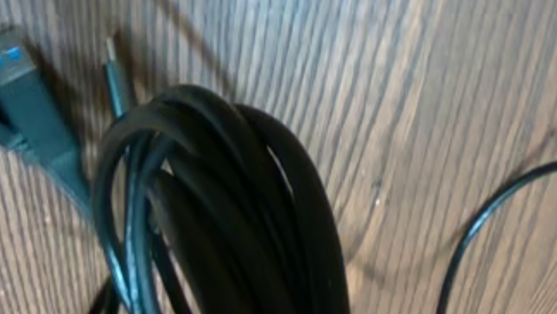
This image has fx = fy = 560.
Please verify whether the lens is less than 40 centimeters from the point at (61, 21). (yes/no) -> Yes
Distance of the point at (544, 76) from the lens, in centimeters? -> 22 centimeters
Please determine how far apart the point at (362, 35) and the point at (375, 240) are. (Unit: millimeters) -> 104 millimeters
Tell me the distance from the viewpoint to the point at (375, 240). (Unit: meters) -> 0.26 meters
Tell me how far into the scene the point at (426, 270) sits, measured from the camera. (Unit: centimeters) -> 28 centimeters
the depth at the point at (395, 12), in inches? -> 8 inches
